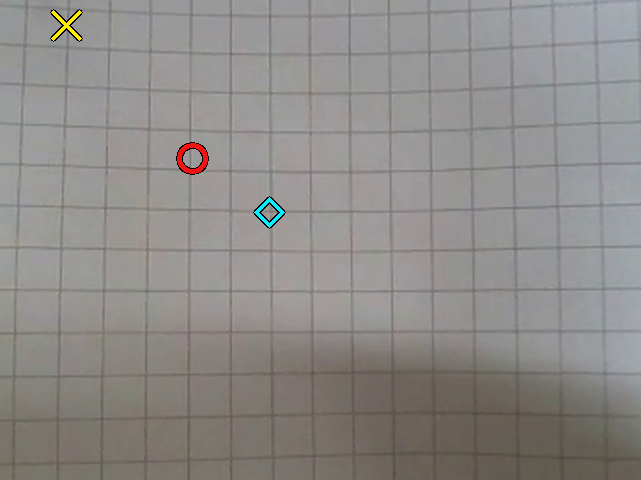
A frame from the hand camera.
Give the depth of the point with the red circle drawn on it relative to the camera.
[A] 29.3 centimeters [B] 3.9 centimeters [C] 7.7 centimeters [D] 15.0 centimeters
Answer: C
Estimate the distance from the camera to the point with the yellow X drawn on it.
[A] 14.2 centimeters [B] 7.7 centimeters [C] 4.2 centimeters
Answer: B
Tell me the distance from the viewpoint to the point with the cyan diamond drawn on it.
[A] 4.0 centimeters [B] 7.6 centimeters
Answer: B
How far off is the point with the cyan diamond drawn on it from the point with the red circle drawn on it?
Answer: 1.0 centimeters.
